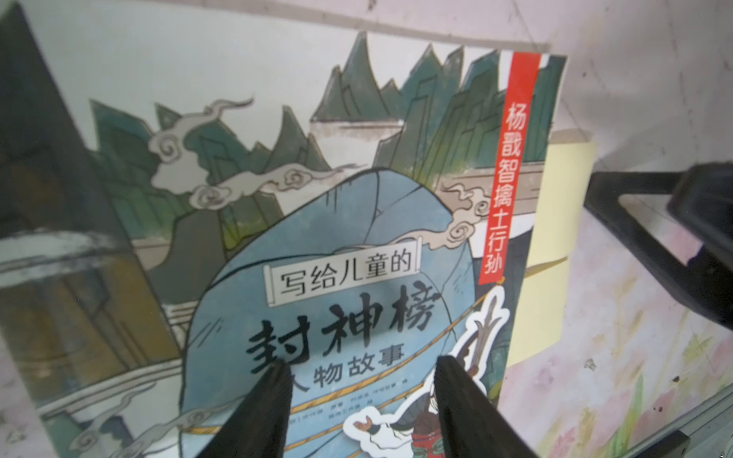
How far back from the lens is the spot at (169,62)?
[1] 6.1 cm [2] 3.3 cm

1

If I'm looking through this camera, how far away is the spot at (521,203)?
[1] 11.0 cm [2] 22.5 cm [3] 46.4 cm [4] 95.3 cm

1

For this image, determine the depth of the spot at (282,255).
[1] 4.7 cm [2] 7.9 cm

2

